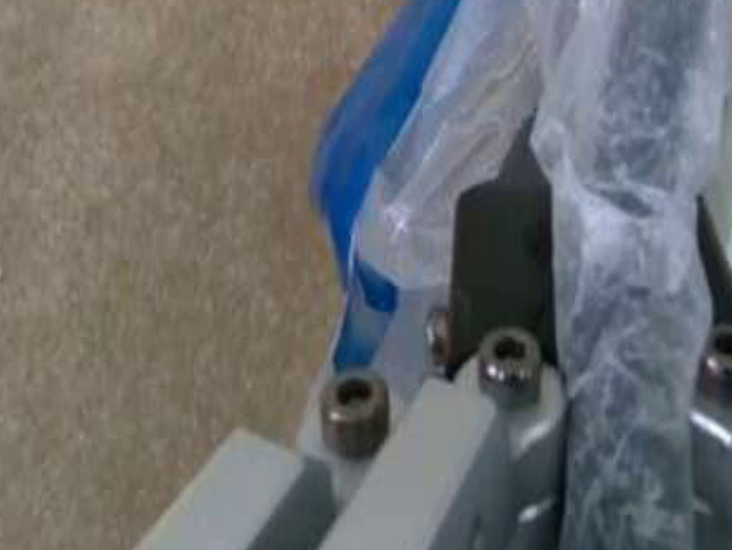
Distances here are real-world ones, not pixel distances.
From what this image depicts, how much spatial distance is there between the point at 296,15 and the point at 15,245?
0.16m

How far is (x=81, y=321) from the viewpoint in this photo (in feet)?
1.29

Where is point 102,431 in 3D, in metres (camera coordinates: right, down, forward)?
(-0.116, 0.052, 0.382)

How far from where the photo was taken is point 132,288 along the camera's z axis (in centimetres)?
39.7

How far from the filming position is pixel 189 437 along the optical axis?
14.97 inches

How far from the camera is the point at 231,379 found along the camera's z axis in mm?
386

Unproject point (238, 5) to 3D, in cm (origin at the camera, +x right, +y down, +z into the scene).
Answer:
(-6.8, -11.1, 43.3)

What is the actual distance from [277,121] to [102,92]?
0.09 metres

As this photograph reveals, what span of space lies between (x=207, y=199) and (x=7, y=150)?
0.10 metres

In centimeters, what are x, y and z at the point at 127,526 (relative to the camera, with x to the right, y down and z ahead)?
(-10.2, 8.2, 37.2)

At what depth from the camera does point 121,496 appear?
37.5cm

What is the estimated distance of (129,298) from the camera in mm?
396

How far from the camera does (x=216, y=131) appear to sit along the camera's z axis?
416 millimetres

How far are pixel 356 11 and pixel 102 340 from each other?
0.18 metres

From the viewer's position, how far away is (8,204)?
0.41 m

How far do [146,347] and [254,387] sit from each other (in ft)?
0.17

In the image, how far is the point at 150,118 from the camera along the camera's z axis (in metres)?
0.42
